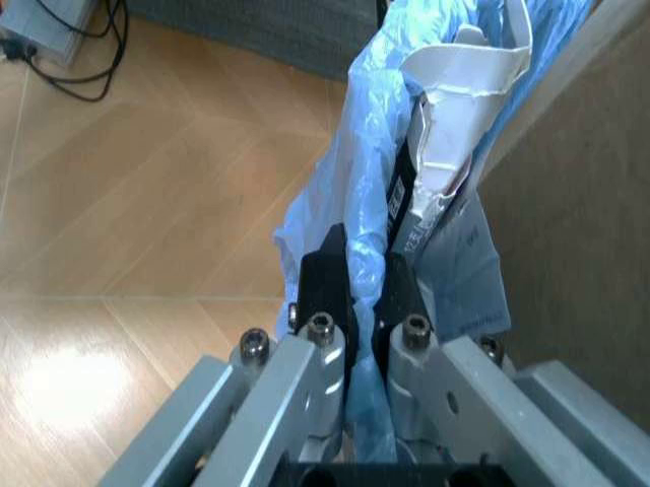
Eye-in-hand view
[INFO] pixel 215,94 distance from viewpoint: 1.01 metres
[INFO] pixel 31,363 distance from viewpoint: 0.69 metres
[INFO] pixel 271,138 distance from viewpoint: 1.05 metres
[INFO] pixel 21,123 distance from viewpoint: 0.79 metres
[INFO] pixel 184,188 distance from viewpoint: 0.90 metres
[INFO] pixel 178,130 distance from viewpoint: 0.94 metres
